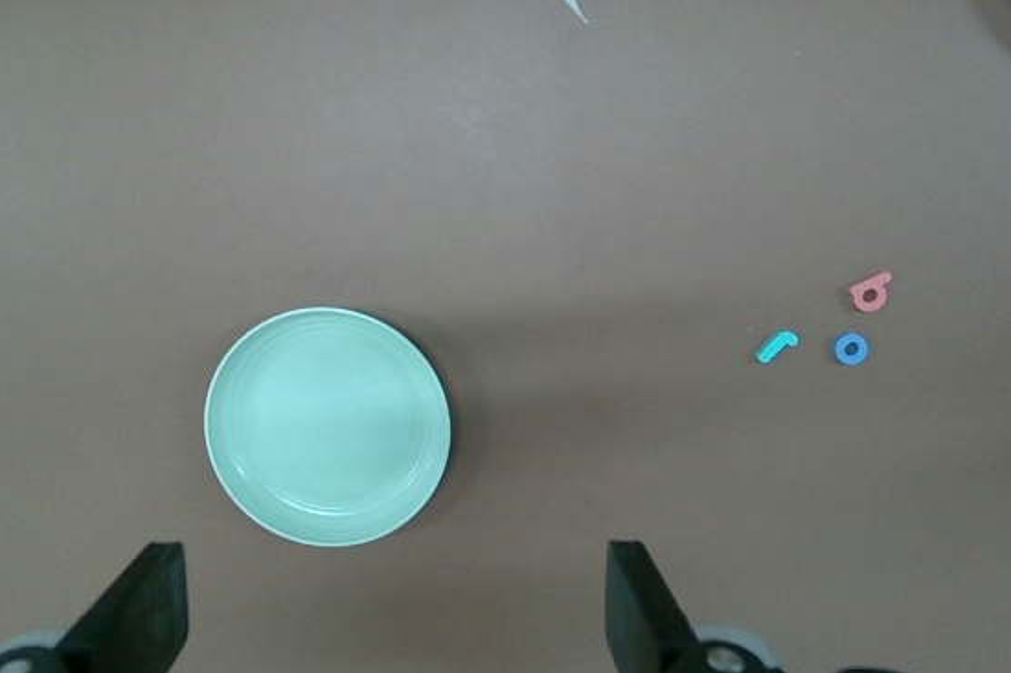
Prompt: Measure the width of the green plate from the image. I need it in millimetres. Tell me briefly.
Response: Just about 198 mm.

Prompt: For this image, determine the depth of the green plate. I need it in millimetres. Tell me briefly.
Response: Roughly 586 mm from the viewpoint.

